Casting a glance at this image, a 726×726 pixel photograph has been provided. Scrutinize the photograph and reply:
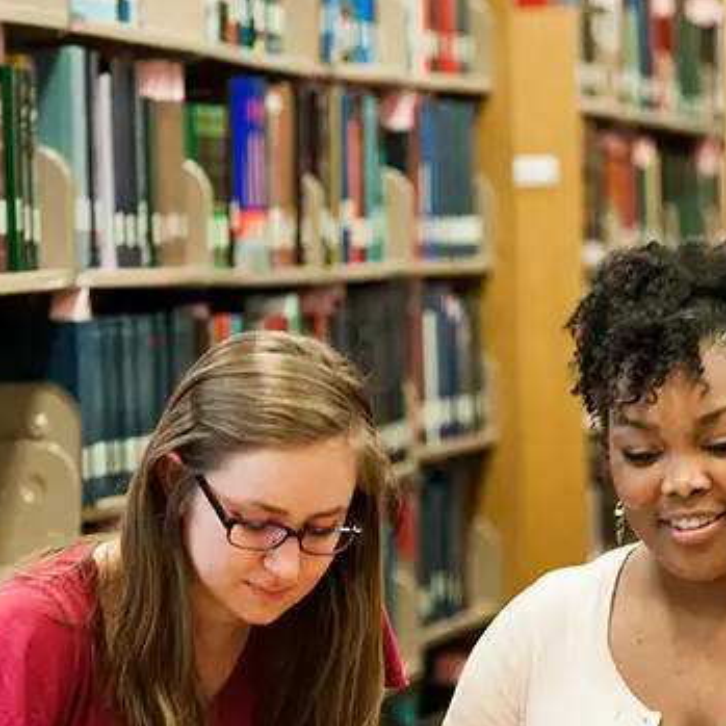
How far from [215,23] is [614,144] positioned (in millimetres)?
3693

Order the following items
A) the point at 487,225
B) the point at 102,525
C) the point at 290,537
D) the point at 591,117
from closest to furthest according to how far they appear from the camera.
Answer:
the point at 290,537
the point at 102,525
the point at 487,225
the point at 591,117

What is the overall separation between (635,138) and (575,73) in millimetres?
1702

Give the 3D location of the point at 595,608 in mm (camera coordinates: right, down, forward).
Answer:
(245, 258, 2573)

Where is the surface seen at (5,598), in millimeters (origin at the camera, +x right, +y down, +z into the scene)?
(-347, 228, 2366)

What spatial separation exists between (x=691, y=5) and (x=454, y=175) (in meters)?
3.58

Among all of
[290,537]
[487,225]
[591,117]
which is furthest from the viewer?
[591,117]

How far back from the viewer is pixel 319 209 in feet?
18.3

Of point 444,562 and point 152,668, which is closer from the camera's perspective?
point 152,668

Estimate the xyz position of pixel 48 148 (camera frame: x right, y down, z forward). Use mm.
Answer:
(-520, -354, 4069)

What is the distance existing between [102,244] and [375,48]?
2.02m

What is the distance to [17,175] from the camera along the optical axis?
3916 mm

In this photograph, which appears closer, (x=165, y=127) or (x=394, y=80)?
(x=165, y=127)

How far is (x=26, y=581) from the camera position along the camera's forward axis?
7.87ft

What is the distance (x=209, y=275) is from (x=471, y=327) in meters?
2.19

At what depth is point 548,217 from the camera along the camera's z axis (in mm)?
7057

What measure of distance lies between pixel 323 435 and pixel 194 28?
101 inches

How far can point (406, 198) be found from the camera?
6.25 metres

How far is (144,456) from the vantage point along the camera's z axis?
239 cm

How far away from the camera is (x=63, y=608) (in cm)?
235

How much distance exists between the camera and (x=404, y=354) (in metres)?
6.12

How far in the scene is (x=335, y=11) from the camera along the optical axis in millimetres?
5799

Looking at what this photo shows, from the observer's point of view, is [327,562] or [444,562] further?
[444,562]
